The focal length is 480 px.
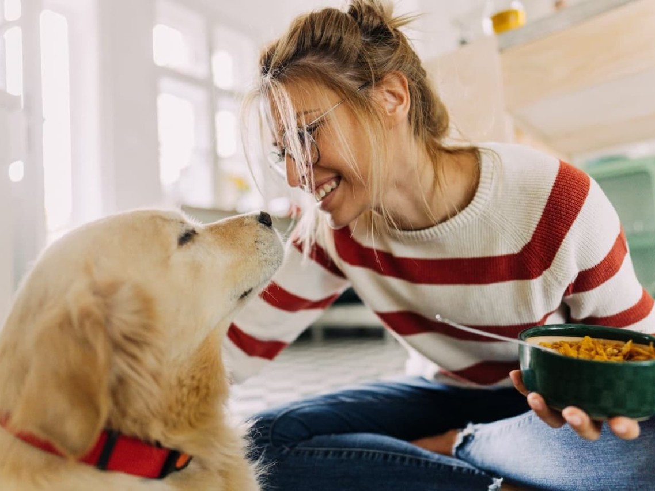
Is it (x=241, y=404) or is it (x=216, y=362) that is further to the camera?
(x=241, y=404)

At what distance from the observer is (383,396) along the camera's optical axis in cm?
115

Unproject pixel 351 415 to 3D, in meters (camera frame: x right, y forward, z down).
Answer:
(0.06, 1.10, 0.39)

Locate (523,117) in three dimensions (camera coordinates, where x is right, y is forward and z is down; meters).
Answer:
(0.73, 1.80, -0.48)

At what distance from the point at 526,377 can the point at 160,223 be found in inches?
22.8

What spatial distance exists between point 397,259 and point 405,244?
0.04m

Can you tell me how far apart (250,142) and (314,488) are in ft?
2.47

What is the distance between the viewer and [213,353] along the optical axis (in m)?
0.73

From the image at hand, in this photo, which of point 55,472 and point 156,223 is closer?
point 55,472

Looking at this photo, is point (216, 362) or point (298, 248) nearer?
point (216, 362)

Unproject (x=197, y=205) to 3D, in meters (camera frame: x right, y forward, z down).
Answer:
(-1.02, 3.75, -0.32)

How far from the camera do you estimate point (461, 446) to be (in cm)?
98

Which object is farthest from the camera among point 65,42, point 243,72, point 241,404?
point 243,72

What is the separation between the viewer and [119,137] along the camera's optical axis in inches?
117

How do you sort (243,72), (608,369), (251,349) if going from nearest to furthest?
(608,369)
(251,349)
(243,72)

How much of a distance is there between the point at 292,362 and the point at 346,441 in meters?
1.99

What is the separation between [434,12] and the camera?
3556 mm

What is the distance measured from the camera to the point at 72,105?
3.00m

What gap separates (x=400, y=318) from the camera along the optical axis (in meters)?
1.09

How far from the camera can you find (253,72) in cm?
101

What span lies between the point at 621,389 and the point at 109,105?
310 centimetres

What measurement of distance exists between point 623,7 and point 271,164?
119cm

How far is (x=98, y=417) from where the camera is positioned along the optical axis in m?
0.50
